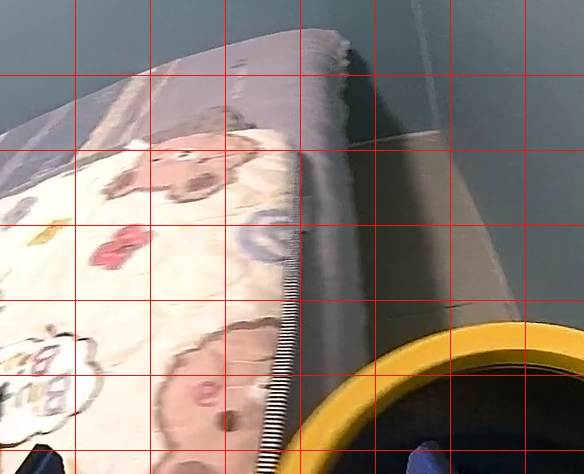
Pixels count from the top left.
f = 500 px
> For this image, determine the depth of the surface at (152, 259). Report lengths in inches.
From the viewpoint of this photo, the surface at (152, 259) is 20.7 in away.
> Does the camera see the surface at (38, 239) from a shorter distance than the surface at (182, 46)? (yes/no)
yes
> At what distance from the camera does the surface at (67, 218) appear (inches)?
Measured from the camera, the surface at (67, 218) is 26.7 in away.
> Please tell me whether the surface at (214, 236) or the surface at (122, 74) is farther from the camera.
Out of the surface at (214, 236) and the surface at (122, 74), the one further from the camera is the surface at (122, 74).
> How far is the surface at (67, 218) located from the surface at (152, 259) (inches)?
The distance from the surface at (67, 218) to the surface at (152, 259) is 9.4 in.
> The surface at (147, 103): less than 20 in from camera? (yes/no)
no
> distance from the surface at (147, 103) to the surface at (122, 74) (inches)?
The segment joining the surface at (147, 103) and the surface at (122, 74) has a length of 21.1 in.
